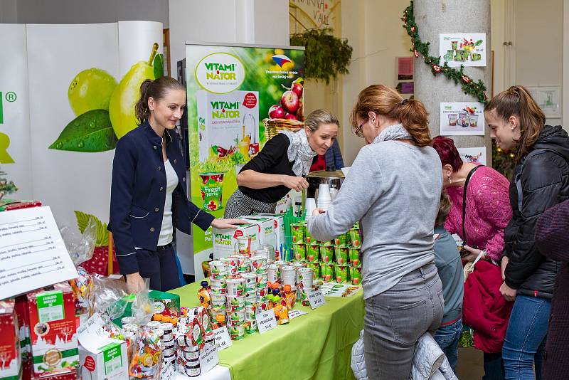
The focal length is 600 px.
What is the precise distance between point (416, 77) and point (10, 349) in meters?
2.99

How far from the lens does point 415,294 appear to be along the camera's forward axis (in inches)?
77.9

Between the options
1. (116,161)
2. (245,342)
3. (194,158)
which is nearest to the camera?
(245,342)

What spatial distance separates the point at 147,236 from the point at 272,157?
0.96 m

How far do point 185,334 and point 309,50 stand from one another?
209 inches

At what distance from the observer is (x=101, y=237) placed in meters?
4.72

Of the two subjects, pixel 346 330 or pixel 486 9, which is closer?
pixel 346 330

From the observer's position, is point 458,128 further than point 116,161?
Yes

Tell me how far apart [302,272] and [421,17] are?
1.96 m

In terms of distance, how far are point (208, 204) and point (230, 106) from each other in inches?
29.4

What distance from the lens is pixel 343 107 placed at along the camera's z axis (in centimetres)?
754

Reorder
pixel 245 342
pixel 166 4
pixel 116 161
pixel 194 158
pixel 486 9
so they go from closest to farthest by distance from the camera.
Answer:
pixel 245 342 < pixel 116 161 < pixel 486 9 < pixel 194 158 < pixel 166 4

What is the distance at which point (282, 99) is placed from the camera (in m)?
4.77

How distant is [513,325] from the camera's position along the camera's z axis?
2.43 metres

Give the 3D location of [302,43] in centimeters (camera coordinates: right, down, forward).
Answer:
(20, -161, 658)

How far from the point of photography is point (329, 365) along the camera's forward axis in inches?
98.8

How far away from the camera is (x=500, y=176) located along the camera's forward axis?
2.88 m

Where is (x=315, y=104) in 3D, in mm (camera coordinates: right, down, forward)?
(354, -973, 6855)

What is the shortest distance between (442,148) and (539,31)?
503 centimetres

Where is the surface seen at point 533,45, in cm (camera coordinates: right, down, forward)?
(296, -172, 712)

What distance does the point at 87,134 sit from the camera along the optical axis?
15.3 ft

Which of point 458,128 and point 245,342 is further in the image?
point 458,128

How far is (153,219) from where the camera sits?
8.70 ft
